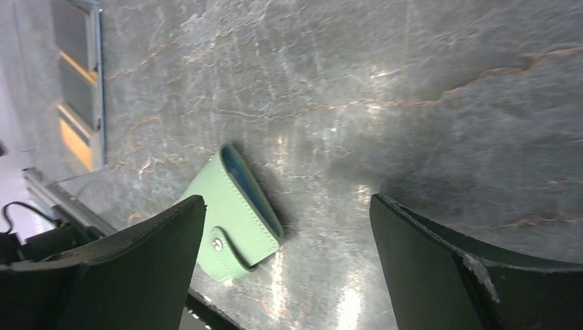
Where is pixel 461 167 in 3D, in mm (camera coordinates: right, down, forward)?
(72, 0, 125)

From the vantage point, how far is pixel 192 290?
314 mm

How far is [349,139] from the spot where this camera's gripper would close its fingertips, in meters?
0.044

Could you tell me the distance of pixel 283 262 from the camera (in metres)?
0.209

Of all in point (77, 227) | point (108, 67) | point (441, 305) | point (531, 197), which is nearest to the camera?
point (441, 305)

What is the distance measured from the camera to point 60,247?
18.32 inches

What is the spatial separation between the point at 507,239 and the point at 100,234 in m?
0.494

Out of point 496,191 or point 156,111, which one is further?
point 156,111

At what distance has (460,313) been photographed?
2.82 inches

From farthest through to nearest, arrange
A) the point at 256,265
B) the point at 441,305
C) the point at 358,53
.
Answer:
the point at 256,265, the point at 358,53, the point at 441,305

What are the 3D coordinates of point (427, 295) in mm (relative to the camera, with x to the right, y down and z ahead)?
(41, 39, 89)

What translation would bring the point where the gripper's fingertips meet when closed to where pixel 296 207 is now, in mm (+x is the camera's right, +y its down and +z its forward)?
(5, 9, 38)

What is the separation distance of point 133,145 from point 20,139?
530 millimetres

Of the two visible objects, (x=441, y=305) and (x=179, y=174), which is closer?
(x=441, y=305)

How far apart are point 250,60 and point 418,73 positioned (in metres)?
0.099

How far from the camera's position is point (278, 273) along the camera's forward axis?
0.215 m

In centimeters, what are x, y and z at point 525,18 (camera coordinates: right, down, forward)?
(8.1, -5.0, 10.1)

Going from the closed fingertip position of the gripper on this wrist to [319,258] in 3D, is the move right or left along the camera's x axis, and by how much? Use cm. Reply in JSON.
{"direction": "right", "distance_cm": 2.0}

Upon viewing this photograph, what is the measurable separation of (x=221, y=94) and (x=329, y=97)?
84mm

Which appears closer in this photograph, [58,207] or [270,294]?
[270,294]

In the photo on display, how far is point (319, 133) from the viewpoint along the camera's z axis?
0.537ft

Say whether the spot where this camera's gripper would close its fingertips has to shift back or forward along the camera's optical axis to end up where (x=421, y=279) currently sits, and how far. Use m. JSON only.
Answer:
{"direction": "back", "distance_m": 0.057}

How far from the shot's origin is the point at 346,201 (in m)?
0.164

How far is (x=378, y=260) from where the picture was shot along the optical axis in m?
0.161

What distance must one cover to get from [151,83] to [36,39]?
287mm

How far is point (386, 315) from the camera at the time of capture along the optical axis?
6.57 inches

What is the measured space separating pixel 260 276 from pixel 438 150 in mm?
162
